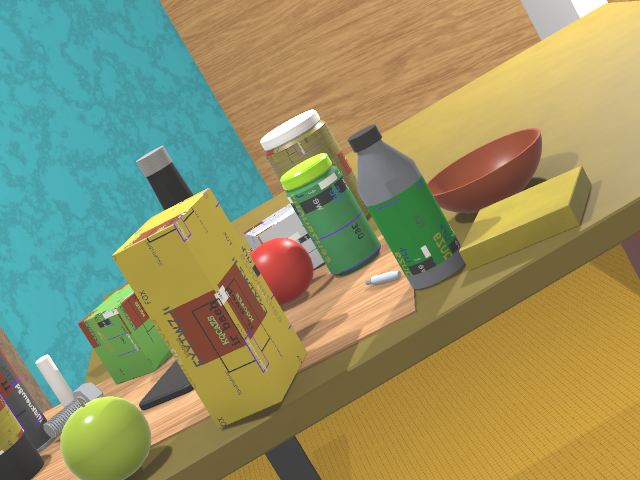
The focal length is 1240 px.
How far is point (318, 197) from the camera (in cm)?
132.3
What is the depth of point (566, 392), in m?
3.069
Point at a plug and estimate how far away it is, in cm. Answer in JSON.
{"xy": [383, 278], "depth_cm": 124.1}
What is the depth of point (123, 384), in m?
1.435
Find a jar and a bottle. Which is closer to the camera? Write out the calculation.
Jar: pixel (331, 215), depth ≈ 132.8 cm
Bottle: pixel (405, 210), depth ≈ 113.7 cm
Depths: 113.7 < 132.8
Closer to the camera: bottle
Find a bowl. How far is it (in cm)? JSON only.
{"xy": [485, 163], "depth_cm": 137.5}
